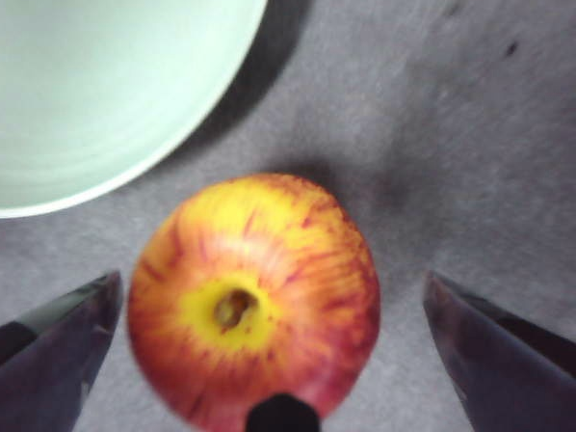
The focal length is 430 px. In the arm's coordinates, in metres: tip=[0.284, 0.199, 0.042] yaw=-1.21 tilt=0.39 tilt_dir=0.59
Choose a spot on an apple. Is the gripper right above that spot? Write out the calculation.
Apple: pixel (253, 297)
Spot straight below the gripper: (275, 283)
Error right in the image ≈ -0.003 m
Error up in the image ≈ 0.000 m
Image right, in the arm's axes = (cos(yaw), sin(yaw)) = (cos(-1.21), sin(-1.21)) = (0.353, -0.936)
Image up, in the arm's axes = (-sin(yaw), cos(yaw)) = (0.936, 0.353)
Move = error right × image right + error up × image up = -0.003 × (0.353, -0.936) + 0.000 × (0.936, 0.353) = (-0.001, 0.003) m
New position = tip + move = (0.284, 0.199) + (-0.001, 0.003) = (0.283, 0.202) m
Distance to move = √((-0.001)² + 0.003²) = 0.003 m
Lined up (within 0.02 m)? 0.003 < 0.02, so yes
